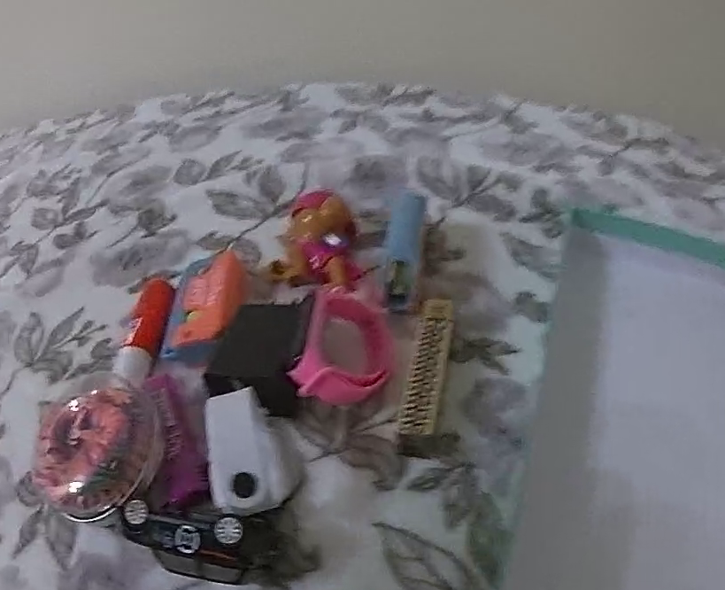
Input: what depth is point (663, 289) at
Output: It's roughly 286 millimeters from the lens.
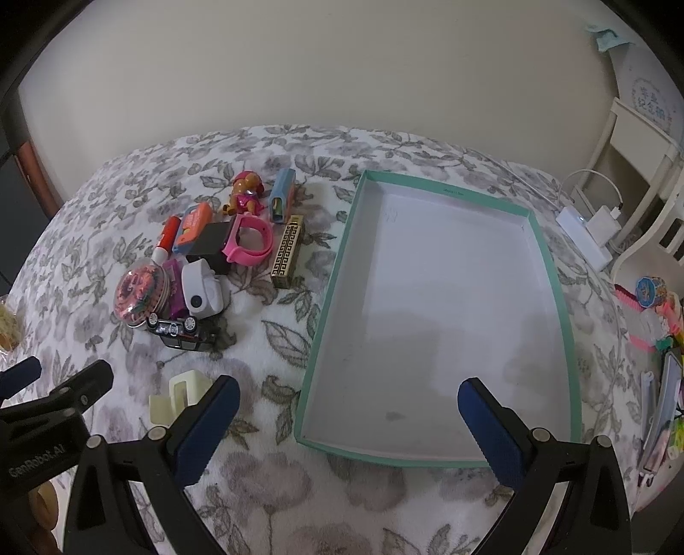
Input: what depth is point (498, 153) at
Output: It's roughly 417 millimeters from the lens.
